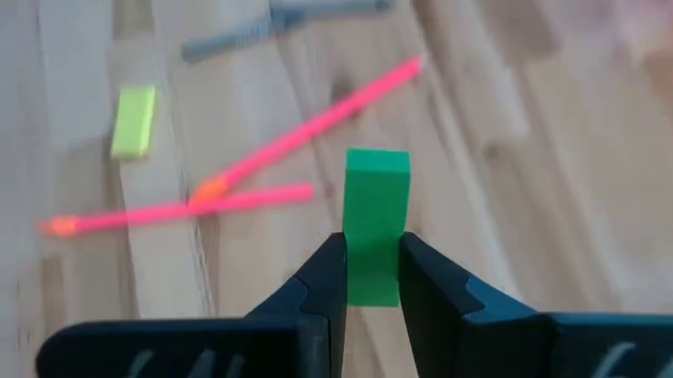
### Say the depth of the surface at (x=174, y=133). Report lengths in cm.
Around 22.5 centimeters

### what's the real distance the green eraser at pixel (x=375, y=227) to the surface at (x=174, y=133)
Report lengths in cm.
Around 18.2 centimeters

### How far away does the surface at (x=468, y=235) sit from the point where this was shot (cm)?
Around 20.6 centimeters

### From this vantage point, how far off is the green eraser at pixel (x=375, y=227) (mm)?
Around 99 millimeters

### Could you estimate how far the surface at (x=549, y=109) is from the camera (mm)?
Around 222 millimeters

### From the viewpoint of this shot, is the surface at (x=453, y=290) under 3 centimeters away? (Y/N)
N

